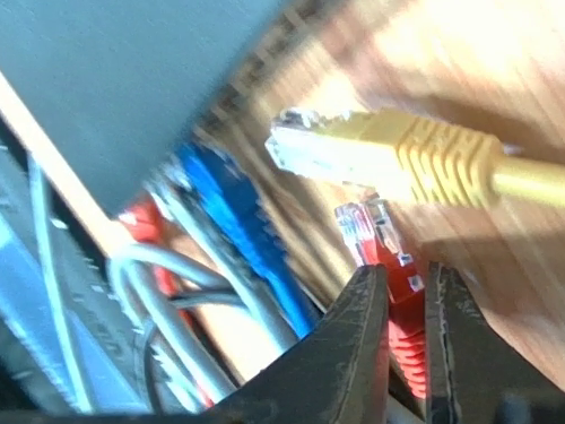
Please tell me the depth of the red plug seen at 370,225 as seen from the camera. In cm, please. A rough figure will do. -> 15
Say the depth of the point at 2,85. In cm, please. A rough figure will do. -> 34
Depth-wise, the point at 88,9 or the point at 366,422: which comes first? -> point at 366,422
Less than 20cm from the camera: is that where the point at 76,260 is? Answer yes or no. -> no
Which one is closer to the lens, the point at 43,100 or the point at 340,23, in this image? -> point at 340,23
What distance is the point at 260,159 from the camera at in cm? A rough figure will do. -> 18
